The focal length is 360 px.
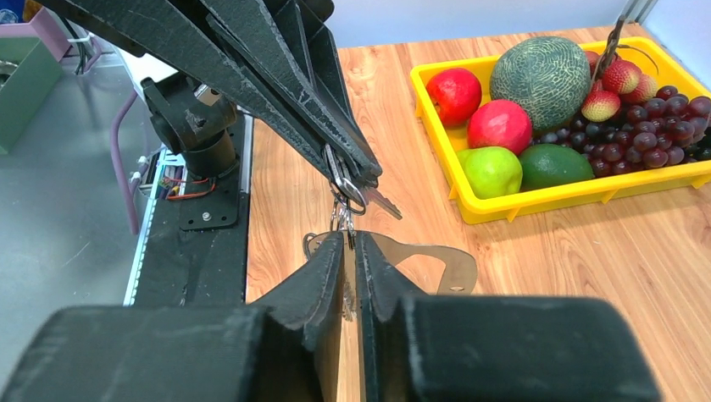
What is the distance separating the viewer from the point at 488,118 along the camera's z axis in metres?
0.442

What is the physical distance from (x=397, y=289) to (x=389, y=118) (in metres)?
0.480

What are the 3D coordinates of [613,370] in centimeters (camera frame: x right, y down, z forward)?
(2.2, 1.4, 3.1)

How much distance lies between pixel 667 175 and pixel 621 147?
53 mm

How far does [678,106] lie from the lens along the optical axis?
41.2 centimetres

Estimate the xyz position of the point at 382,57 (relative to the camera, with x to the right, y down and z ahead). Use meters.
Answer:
(0.047, -0.250, 0.629)

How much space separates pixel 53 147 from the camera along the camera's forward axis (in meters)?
0.516

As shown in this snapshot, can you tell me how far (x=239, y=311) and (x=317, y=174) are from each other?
0.457 meters

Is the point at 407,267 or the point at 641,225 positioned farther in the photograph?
the point at 641,225

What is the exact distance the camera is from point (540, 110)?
0.450 meters

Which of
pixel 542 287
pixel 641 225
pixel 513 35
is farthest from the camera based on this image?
pixel 513 35

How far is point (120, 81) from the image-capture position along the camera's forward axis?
0.597 m

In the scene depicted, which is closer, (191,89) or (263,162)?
(191,89)

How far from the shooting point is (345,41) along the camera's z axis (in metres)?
0.671

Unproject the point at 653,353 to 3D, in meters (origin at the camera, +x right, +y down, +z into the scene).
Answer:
(0.293, 0.150, 0.359)

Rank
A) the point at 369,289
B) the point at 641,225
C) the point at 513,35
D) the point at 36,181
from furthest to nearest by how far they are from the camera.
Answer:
the point at 513,35 → the point at 36,181 → the point at 641,225 → the point at 369,289

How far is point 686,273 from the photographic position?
1.327 ft

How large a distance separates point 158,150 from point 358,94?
30.9cm

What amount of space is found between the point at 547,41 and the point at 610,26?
14.15 inches

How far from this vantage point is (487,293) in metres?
0.403

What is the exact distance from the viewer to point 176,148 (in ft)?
1.283

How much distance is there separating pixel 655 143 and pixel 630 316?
0.186 metres

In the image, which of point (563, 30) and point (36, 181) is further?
point (563, 30)
